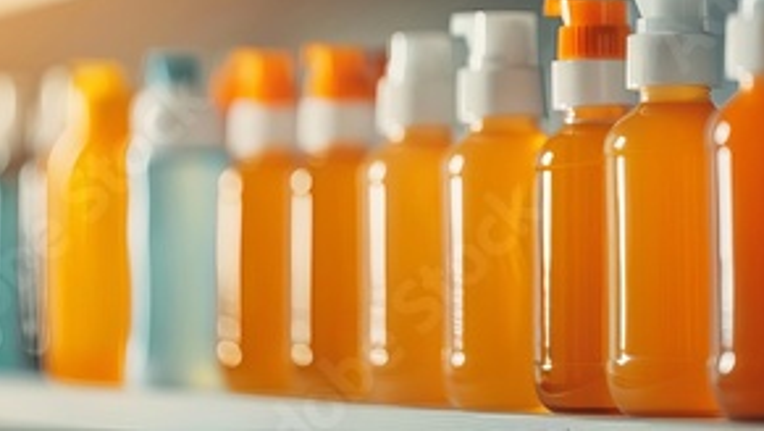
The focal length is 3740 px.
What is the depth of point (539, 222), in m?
1.58
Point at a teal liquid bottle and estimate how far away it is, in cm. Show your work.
Position in the image: (174, 227)
Endpoints: (171, 385), (174, 53)
Span in pixels = √((174 − 171)² + (385 − 53)²) = 332 px
Physical span ≈ 17.1 cm
Depth = focal length × physical span ÷ span in pixels = 3740 × 17.1 ÷ 332 = 192.6 cm
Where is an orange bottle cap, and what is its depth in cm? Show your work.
Position in the image: (589, 27)
Endpoints: (544, 11), (626, 35)
Span in pixels = √((626 − 544)² + (35 − 11)²) = 85 px
Physical span ≈ 3.6 cm
Depth = focal length × physical span ÷ span in pixels = 3740 × 3.6 ÷ 85 = 158.4 cm
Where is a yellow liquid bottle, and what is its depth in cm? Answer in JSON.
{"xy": [665, 206], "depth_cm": 152.4}
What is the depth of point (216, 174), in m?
1.94
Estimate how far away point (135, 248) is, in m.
1.96
